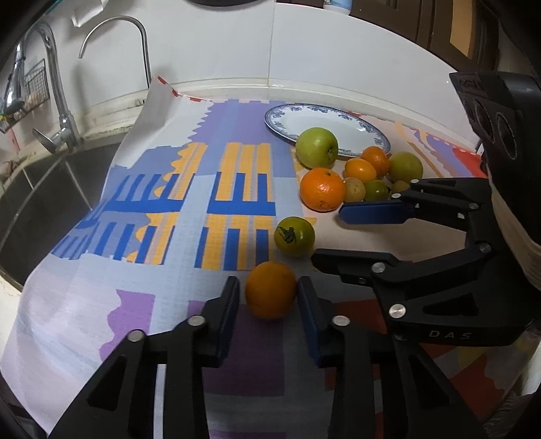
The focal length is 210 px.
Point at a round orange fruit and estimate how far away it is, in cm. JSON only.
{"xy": [322, 191], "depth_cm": 17.0}
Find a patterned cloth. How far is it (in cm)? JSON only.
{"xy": [200, 188], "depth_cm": 20.1}
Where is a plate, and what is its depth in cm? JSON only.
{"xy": [288, 121], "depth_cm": 32.1}
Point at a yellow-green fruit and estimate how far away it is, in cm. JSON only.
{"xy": [404, 165], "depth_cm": 20.4}
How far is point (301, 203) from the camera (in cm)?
19.5
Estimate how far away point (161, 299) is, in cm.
12.5
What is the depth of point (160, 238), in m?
0.16
